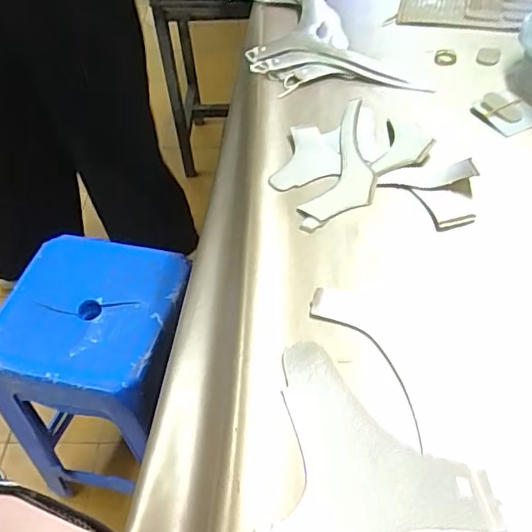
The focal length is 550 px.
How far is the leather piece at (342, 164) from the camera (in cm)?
53.8
